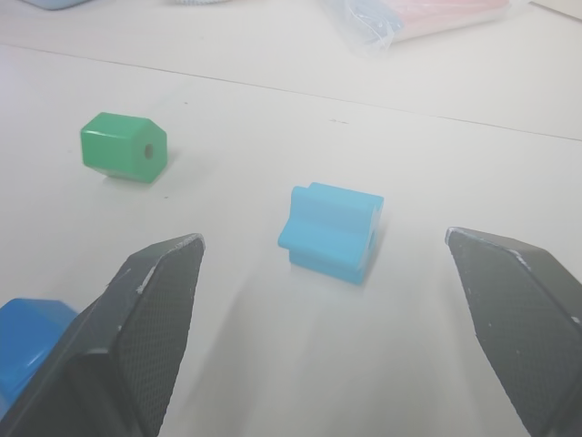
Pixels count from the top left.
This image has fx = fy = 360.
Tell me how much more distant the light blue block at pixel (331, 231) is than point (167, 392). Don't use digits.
Five centimetres
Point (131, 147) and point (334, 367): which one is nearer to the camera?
Point (334, 367)
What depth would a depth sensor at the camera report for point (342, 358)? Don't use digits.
Eleven centimetres
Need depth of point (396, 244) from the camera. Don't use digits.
Fourteen centimetres
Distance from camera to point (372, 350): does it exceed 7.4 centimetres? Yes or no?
Yes
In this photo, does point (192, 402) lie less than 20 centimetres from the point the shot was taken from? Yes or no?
Yes
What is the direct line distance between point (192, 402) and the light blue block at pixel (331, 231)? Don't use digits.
Seven centimetres
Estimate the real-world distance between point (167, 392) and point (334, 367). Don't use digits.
Five centimetres
